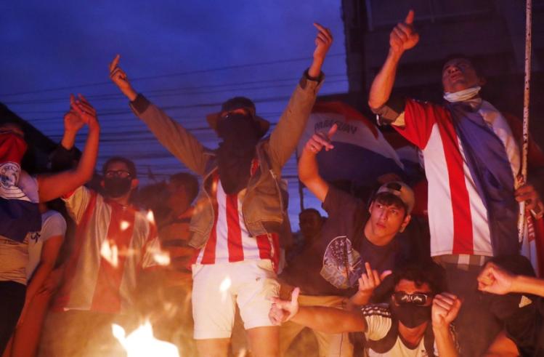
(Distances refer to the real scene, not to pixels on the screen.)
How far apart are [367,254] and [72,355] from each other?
8.61ft

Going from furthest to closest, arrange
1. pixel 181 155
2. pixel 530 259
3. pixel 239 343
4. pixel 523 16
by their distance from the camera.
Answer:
pixel 523 16 → pixel 239 343 → pixel 181 155 → pixel 530 259

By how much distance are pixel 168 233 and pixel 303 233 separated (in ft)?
6.76

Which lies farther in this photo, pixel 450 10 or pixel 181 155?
pixel 450 10

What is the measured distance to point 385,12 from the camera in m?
17.5

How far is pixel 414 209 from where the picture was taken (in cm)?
495

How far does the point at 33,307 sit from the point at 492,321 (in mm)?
3520

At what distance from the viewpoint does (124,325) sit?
4543 mm

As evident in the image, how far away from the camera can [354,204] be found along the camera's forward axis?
4594mm

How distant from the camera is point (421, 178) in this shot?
618 cm

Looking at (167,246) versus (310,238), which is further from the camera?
(310,238)

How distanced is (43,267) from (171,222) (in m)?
1.41

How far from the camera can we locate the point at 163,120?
12.9ft

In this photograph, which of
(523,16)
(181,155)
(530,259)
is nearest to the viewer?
(530,259)

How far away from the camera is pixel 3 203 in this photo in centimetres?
366

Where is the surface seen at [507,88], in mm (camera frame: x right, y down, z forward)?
(3531, -1352, 7898)

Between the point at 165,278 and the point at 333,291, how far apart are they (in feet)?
5.38

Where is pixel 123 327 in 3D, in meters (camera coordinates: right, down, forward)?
(-1.27, 1.28, 4.52)

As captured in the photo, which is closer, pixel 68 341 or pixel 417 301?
pixel 417 301

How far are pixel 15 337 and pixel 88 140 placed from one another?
5.70 feet

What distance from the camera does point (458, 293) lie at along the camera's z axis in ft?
11.0

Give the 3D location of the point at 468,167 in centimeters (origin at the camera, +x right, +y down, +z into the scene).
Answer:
(128, -7, 341)

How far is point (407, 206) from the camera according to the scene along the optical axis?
14.8ft
